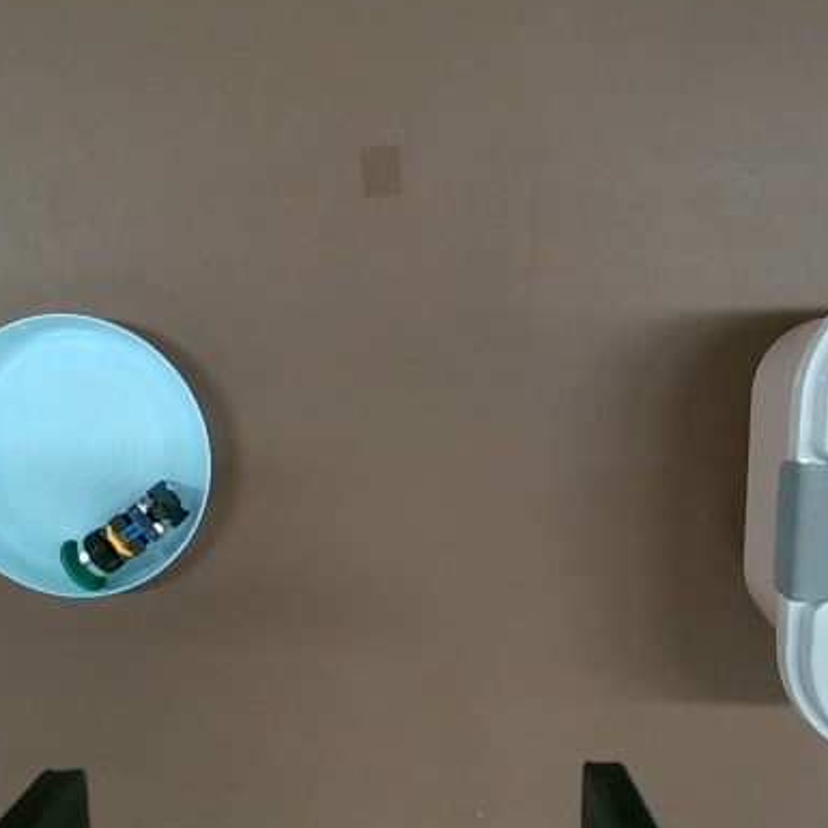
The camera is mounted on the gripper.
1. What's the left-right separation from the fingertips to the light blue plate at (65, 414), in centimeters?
20.6 to the left
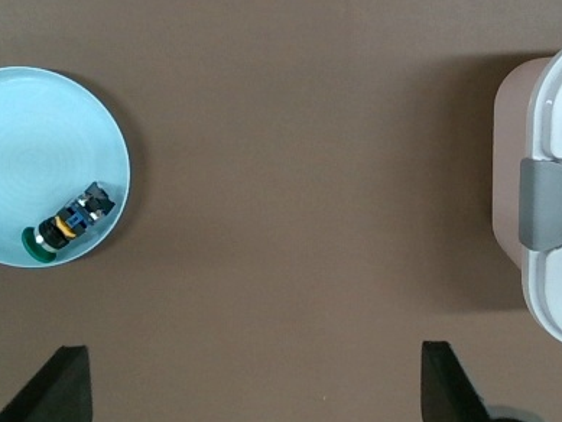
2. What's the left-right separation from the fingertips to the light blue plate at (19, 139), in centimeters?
24.3 to the left
